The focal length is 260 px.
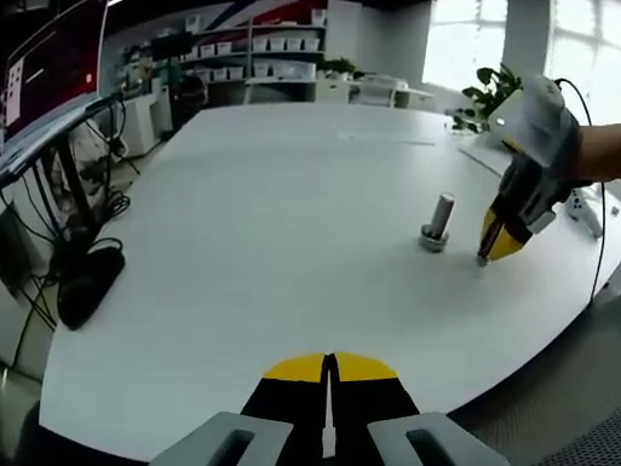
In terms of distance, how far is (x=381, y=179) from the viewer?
42.4 cm

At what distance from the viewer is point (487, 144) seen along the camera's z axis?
774mm

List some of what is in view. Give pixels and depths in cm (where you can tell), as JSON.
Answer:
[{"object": "stud", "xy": [438, 220], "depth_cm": 26.0}, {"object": "black mouse", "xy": [87, 283]}, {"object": "chair", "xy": [601, 430]}]

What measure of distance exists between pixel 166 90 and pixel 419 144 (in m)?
3.985

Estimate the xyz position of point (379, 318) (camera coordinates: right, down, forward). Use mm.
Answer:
(59, 74, 207)

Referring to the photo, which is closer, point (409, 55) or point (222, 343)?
point (222, 343)

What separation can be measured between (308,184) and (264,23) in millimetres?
4769

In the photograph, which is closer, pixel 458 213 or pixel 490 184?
pixel 458 213

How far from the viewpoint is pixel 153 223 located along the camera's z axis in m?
0.312

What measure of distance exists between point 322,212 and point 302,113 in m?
0.669

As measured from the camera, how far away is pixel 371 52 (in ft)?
11.630

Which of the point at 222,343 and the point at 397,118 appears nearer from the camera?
the point at 222,343

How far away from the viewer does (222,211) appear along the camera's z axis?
1.099 feet

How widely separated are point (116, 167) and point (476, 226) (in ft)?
11.451

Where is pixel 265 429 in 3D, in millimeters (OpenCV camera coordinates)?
(-13, 54, 55)

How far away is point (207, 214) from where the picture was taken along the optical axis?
1.076ft

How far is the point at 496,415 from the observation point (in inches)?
4.88

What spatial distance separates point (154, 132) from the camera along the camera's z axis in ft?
9.822
